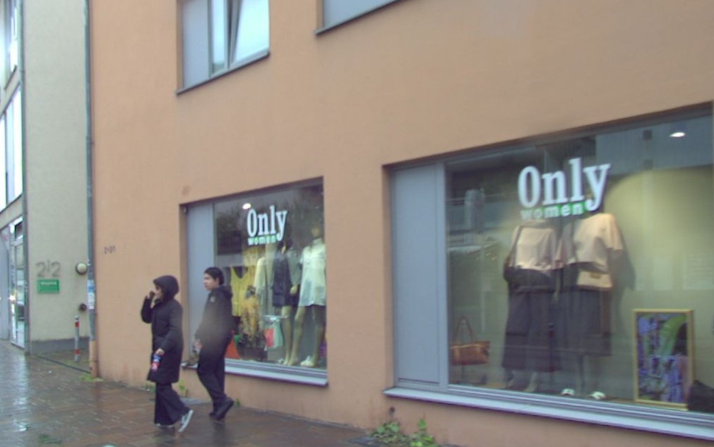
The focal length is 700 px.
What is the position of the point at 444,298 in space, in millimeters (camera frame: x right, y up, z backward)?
(809, -690, -6748)

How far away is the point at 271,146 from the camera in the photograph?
27.5 feet

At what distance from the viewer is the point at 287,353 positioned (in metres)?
9.54

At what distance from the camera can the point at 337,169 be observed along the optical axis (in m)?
7.64

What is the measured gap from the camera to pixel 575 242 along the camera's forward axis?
258 inches

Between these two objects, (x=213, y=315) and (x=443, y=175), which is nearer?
(x=443, y=175)

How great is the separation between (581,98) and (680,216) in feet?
4.08

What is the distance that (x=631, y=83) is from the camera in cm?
555

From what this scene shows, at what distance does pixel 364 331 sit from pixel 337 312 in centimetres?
41

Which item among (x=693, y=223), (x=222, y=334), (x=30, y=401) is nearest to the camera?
(x=693, y=223)

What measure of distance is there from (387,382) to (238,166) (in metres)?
3.39

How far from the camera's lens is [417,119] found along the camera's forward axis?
22.8ft

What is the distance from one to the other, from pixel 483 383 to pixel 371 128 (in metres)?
2.68

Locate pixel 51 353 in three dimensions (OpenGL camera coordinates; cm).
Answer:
(-680, -280, -1489)

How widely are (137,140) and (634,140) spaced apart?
721 cm

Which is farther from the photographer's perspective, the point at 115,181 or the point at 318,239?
the point at 115,181

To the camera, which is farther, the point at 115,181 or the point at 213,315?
the point at 115,181

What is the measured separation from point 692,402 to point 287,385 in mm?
4217

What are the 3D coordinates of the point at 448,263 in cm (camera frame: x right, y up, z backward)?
(85, -37, -676)

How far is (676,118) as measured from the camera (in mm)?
6192

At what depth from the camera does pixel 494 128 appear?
20.6ft

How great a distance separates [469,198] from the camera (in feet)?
23.8

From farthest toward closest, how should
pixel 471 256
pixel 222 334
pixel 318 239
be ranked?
1. pixel 318 239
2. pixel 222 334
3. pixel 471 256
